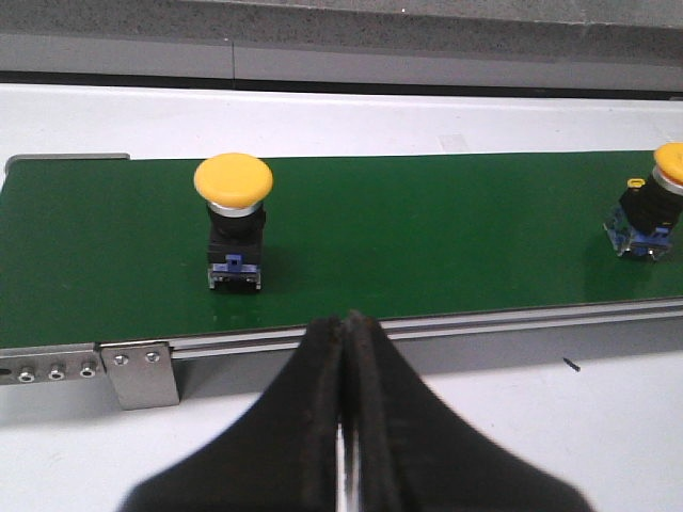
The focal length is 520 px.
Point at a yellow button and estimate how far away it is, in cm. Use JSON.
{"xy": [233, 180], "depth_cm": 26.3}
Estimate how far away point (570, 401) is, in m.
0.36
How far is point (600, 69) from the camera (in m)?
0.62
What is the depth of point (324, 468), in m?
0.07
